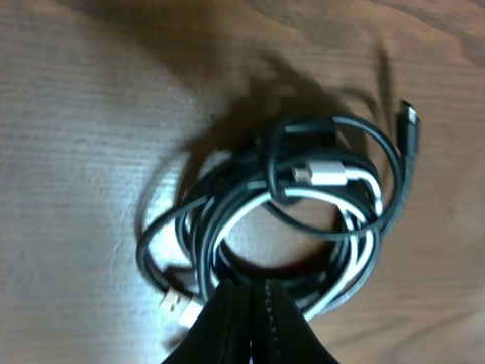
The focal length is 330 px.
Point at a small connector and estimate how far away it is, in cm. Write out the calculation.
Location: (182, 306)
Edge pixels: (174, 317), (187, 296)
Apparent size = sqrt((187 - 174)**2 + (317 - 296)**2) = 25 px
Actual size ~ 1.3 cm
Depth = focal length * actual size / apparent size = 330 * 1.3 / 25 = 17.2 cm
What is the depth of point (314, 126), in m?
0.132
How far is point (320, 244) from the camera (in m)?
0.190
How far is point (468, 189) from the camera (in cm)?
20.1
